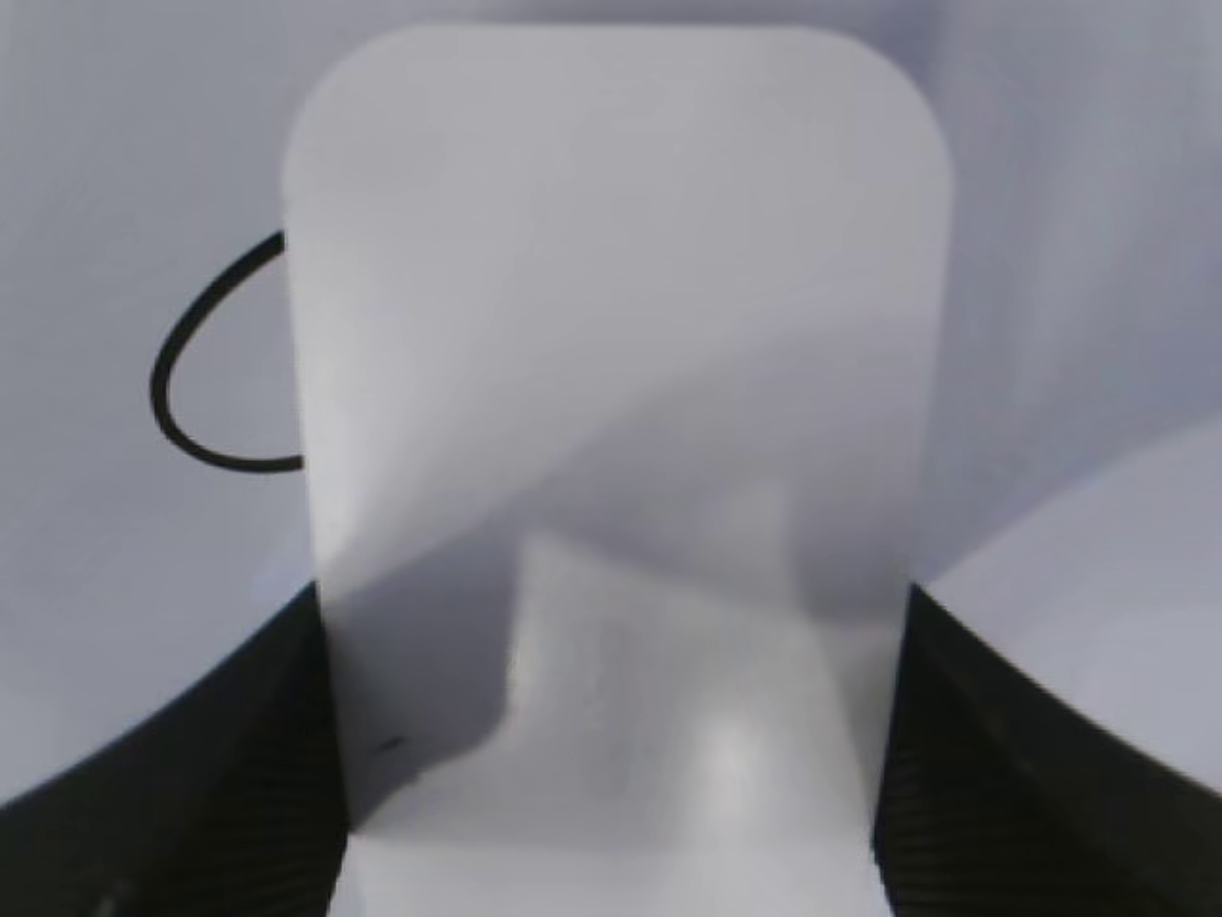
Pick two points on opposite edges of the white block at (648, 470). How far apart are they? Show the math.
Physical span ~ 5.9 cm
Edges: (304, 470), (917, 470)
Span in pixels = 917 - 304 = 613 px
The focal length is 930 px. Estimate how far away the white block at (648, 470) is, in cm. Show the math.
Depth = focal length * physical span / span in pixels = 930 * 5.9 / 613 = 9.0 cm
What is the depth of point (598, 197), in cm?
8.3
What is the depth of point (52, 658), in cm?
15.5
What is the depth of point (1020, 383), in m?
0.136
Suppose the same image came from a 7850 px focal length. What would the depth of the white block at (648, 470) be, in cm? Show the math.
Depth = focal length * physical span / span in pixels = 7850 * 5.9 / 613 = 75.6 cm
